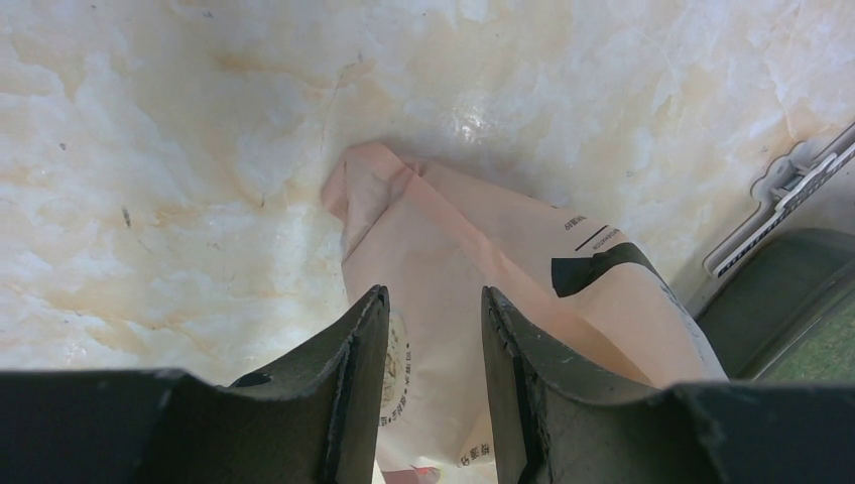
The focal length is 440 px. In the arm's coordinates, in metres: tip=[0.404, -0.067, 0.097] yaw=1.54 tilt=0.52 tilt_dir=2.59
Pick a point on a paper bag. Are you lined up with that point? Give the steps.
Paper bag: at (450, 236)
Going straight down, the gripper lands at: (415, 261)
Offset right in the picture ≈ 0.014 m
Offset up in the picture ≈ 0.010 m
Picture right, in the arm's axes = (cos(yaw), sin(yaw)) = (cos(1.54), sin(1.54)) = (0.031, 1.000)
Picture up, in the arm's axes = (-sin(yaw), cos(yaw)) = (-1.000, 0.031)
Move = offset right · picture right + offset up · picture up = 0.014 · (0.031, 1.000) + 0.010 · (-1.000, 0.031) = (-0.010, 0.014) m
Target = tip + move = (0.404, -0.067) + (-0.010, 0.014) = (0.394, -0.053) m
Distance to move = √((-0.010)² + 0.014²) = 0.017 m
Lined up (within 0.02 m)? 0.017 < 0.02, so yes
